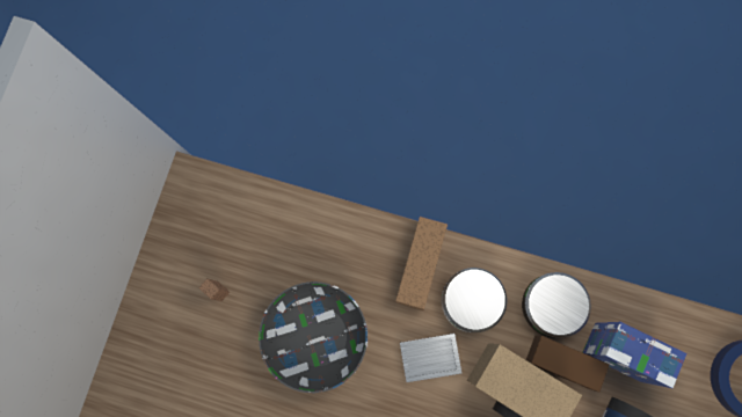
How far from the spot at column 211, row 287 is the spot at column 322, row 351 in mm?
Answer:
172 mm
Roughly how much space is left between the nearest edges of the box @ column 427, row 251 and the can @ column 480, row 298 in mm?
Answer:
18 mm
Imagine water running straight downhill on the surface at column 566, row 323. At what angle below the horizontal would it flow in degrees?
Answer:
0 degrees
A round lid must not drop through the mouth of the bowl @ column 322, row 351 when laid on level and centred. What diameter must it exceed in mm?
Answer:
137 mm
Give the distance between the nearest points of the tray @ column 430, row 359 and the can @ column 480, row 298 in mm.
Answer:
8 mm
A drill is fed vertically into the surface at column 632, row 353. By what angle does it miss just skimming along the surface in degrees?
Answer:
90 degrees
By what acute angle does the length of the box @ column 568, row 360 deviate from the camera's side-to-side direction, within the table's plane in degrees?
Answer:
23 degrees
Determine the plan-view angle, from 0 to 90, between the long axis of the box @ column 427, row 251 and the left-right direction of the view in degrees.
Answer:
74 degrees
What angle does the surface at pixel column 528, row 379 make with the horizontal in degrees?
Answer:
0 degrees
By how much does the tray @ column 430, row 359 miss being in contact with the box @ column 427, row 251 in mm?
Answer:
37 mm
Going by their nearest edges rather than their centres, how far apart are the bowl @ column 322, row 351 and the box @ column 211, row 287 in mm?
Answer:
67 mm
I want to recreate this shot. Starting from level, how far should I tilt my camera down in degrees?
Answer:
79 degrees
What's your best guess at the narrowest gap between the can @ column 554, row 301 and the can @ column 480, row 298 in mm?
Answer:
23 mm
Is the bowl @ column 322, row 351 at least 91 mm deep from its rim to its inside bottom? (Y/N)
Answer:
N
